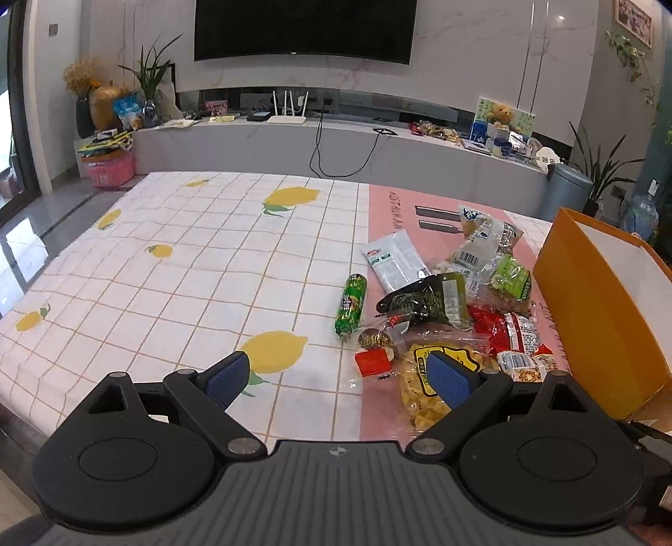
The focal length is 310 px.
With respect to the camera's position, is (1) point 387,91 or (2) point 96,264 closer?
(2) point 96,264

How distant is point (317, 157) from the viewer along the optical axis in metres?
1.449

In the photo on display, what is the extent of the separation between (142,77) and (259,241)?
5.873 ft

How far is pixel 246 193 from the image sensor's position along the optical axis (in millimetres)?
514

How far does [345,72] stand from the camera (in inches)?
54.55

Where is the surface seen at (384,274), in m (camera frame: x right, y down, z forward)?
(0.051, -0.006, 0.348)

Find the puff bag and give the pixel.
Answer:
(424, 378)

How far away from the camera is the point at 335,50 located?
124.2 centimetres

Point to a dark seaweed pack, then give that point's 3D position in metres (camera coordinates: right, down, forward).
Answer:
[424, 300], at (0.085, 0.019, 0.301)

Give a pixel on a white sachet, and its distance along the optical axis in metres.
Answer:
(394, 260), 0.361 metres

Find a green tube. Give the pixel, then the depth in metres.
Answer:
(350, 302), 0.300 metres

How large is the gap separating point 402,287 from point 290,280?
124 millimetres

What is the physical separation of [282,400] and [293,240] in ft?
0.746

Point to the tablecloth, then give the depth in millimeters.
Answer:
(201,260), 366 millimeters

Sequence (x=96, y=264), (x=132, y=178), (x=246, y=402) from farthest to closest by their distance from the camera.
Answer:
(x=132, y=178) > (x=96, y=264) > (x=246, y=402)

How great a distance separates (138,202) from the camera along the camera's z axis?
0.488m

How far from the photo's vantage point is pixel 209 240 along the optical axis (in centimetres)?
39.8

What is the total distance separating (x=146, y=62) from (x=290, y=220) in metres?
1.870

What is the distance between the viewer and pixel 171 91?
1.454 metres

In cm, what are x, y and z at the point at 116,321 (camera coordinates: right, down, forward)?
(-23.8, 4.4, 27.3)

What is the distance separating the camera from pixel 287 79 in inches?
56.26

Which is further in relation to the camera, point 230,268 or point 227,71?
point 227,71
